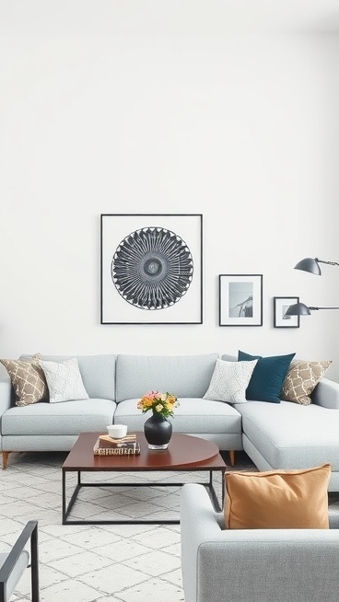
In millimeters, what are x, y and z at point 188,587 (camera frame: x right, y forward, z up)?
(58, 2030, -886)

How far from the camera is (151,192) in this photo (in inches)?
237

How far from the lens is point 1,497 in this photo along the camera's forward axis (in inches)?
161

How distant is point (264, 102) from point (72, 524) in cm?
411

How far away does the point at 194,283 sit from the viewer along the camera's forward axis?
19.7ft

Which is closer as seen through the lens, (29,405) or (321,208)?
(29,405)

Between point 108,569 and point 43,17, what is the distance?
443cm

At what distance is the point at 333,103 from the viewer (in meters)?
6.09

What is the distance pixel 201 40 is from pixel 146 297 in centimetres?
230

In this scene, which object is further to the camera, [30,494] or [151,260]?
[151,260]

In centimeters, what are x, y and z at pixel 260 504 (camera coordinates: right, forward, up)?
(26, 193, -60)

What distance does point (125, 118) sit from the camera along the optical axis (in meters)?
6.02

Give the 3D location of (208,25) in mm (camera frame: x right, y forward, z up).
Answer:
(326, 5764, 2312)

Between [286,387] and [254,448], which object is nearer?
[254,448]

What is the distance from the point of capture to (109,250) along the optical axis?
19.5ft

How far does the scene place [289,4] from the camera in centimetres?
540

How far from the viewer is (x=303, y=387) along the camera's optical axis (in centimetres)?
516

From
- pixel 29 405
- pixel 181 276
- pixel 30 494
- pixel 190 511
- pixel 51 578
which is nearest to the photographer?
pixel 190 511

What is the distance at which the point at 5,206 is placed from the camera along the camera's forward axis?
5.96 m

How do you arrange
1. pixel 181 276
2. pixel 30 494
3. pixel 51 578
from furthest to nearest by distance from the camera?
pixel 181 276
pixel 30 494
pixel 51 578

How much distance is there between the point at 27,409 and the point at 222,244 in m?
2.30

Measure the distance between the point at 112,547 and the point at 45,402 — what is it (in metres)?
2.12

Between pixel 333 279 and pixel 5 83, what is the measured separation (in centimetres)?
339
